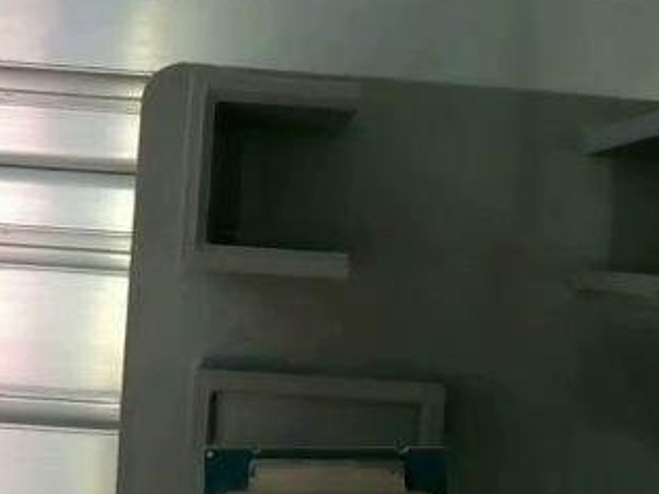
What's the distance to point x=499, y=134 from the camera position, in millimetres? Format: JSON -> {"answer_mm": 201}
Camera-to-point x=363, y=265 range, in millimetres? Format: JSON -> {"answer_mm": 199}
dist point x=532, y=32 to point x=286, y=432, in millimetres? Format: JSON -> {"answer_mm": 114}
distance point x=363, y=265 and point x=320, y=240
I need it in millimetres. Format: JSON -> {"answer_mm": 12}
What is the depth value of point x=532, y=32, in millimetres? Format: JSON -> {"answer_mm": 207}
How far into the scene is point x=286, y=432, counting from the camera, in millimetres? Format: JSON -> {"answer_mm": 187}
How far is point x=589, y=244 to point x=299, y=411, in millimetres? Format: JSON -> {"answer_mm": 81}
How far back from the lens is point x=320, y=240, in millimetres? Format: JSON -> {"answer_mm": 198}
